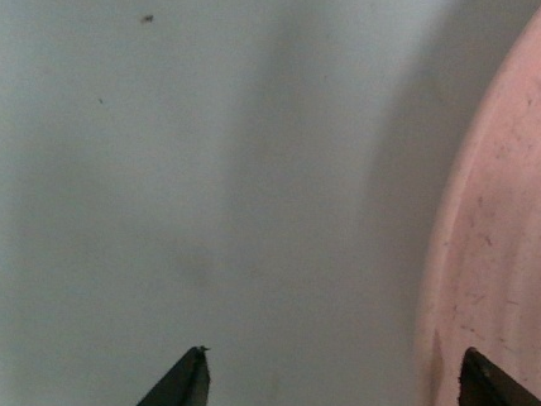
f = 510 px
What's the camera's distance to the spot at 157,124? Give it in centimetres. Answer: 11.3
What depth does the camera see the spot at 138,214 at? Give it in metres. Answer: 0.111
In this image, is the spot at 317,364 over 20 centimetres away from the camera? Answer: no
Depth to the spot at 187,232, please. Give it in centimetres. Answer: 11.2
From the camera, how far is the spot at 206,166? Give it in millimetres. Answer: 113
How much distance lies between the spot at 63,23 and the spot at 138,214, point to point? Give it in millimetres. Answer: 45
